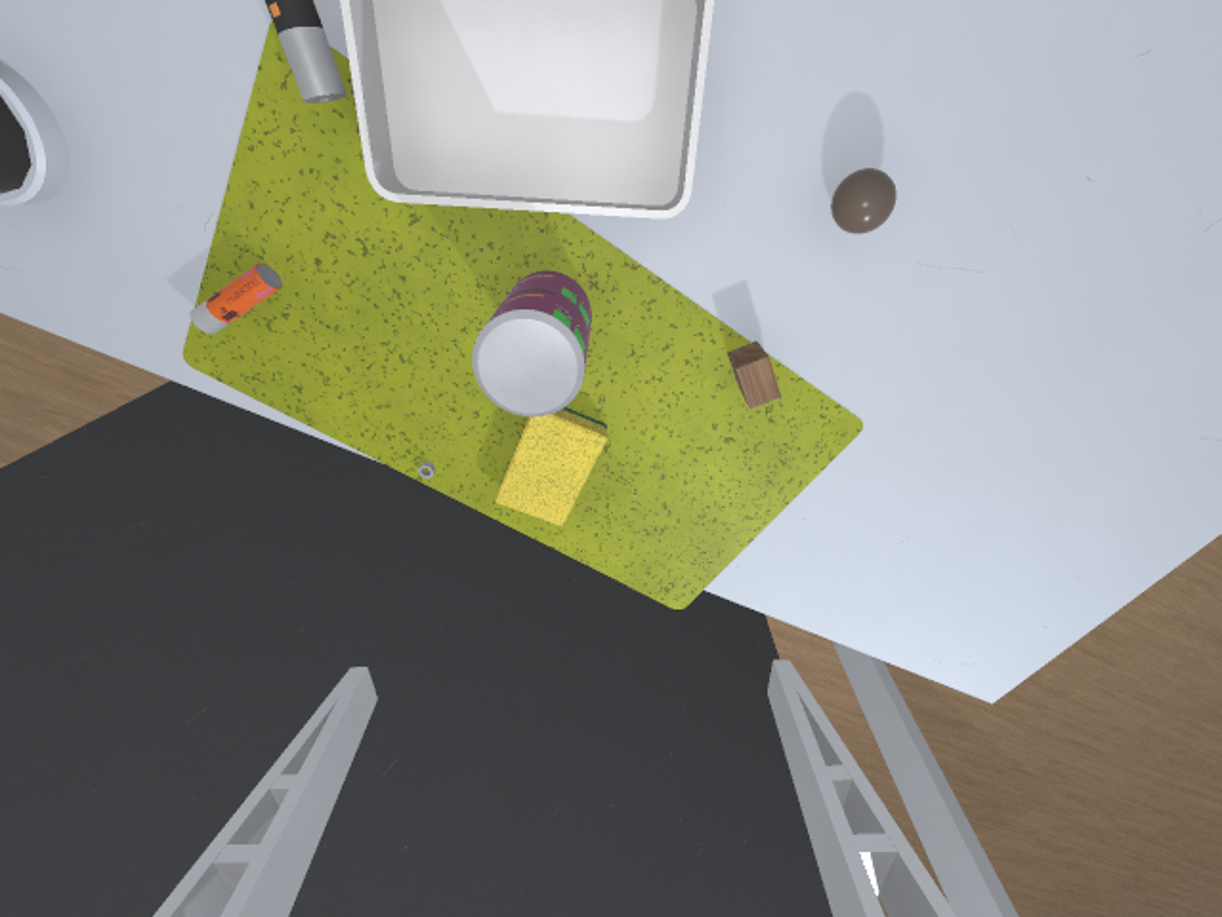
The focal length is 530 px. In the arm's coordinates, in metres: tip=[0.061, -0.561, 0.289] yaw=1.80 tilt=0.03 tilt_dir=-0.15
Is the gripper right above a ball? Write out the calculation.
Ball: at (863, 201)
Going straight down, the gripper lands at: (600, 311)
Offset right in the image ≈ 0.172 m
Offset up in the image ≈ 0.077 m
Image right, in the arm's axes = (cos(yaw), sin(yaw)) = (cos(1.80), sin(1.80)) = (-0.227, 0.974)
Image up, in the arm's axes = (-sin(yaw), cos(yaw)) = (-0.974, -0.227)
Move = offset right × image right + offset up × image up = 0.172 × (-0.227, 0.974) + 0.077 × (-0.974, -0.227) = (-0.114, 0.150) m
Goal = tip + move = (0.061, -0.561) + (-0.114, 0.150) = (-0.053, -0.411) m
Distance to move = √((-0.114)² + 0.150²) = 0.188 m
Lined up (within 0.02 m)? 0.188 ≥ 0.02, so no
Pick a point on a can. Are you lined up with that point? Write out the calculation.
Can: at (535, 346)
Going straight down, the gripper lands at: (600, 311)
Offset right in the image ≈ -0.034 m
Offset up in the image ≈ 0.011 m, after correcting for the viewing angle (in raw pixels, the point is below the landing spot)
Image right, in the arm's axes = (cos(yaw), sin(yaw)) = (cos(1.80), sin(1.80)) = (-0.227, 0.974)
Image up, in the arm's axes = (-sin(yaw), cos(yaw)) = (-0.974, -0.227)
Move = offset right × image right + offset up × image up = -0.034 × (-0.227, 0.974) + 0.011 × (-0.974, -0.227) = (-0.003, -0.036) m
Goal = tip + move = (0.061, -0.561) + (-0.003, -0.036) = (0.058, -0.597) m
Distance to move = √((-0.003)² + (-0.036)²) = 0.036 m
Lined up (within 0.02 m)? 0.036 ≥ 0.02, so no
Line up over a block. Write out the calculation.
Block: at (755, 375)
Going straight down, the gripper lands at: (600, 311)
Offset right in the image ≈ 0.116 m
Offset up in the image ≈ -0.040 m
Image right, in the arm's axes = (cos(yaw), sin(yaw)) = (cos(1.80), sin(1.80)) = (-0.227, 0.974)
Image up, in the arm's axes = (-sin(yaw), cos(yaw)) = (-0.974, -0.227)
Move = offset right × image right + offset up × image up = 0.116 × (-0.227, 0.974) + (-0.040) × (-0.974, -0.227) = (0.013, 0.122) m
Goal = tip + move = (0.061, -0.561) + (0.013, 0.122) = (0.074, -0.439) m
Distance to move = √(0.013² + 0.122²) = 0.123 m
Lined up to begin with (within 0.02 m)? 0.123 ≥ 0.02, so no
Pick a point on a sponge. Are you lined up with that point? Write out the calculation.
Sponge: at (550, 465)
Going straight down, the gripper lands at: (600, 311)
Offset right in the image ≈ -0.045 m
Offset up in the image ≈ -0.123 m
Image right, in the arm's axes = (cos(yaw), sin(yaw)) = (cos(1.80), sin(1.80)) = (-0.227, 0.974)
Image up, in the arm's axes = (-sin(yaw), cos(yaw)) = (-0.974, -0.227)
Move = offset right × image right + offset up × image up = -0.045 × (-0.227, 0.974) + (-0.123) × (-0.974, -0.227) = (0.130, -0.016) m
Goal = tip + move = (0.061, -0.561) + (0.130, -0.016) = (0.191, -0.577) m
Distance to move = √(0.130² + (-0.016)²) = 0.131 m
Lined up (within 0.02 m)? 0.131 ≥ 0.02, so no
